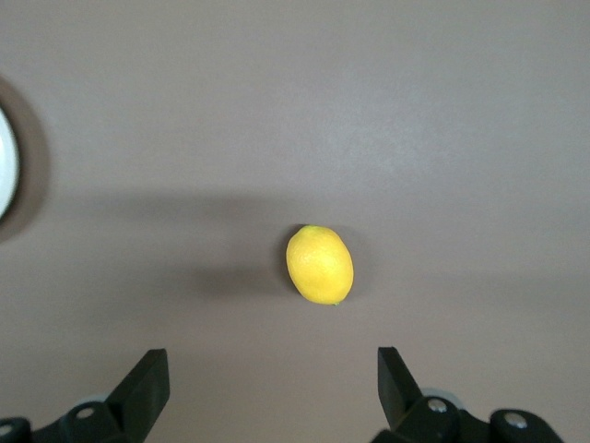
the lemon at (319, 265) relative to the jaws, all three axes please
Give it in millimetres. Leave out the unit. Count right and up and forward as positive.
[+33, +0, +172]
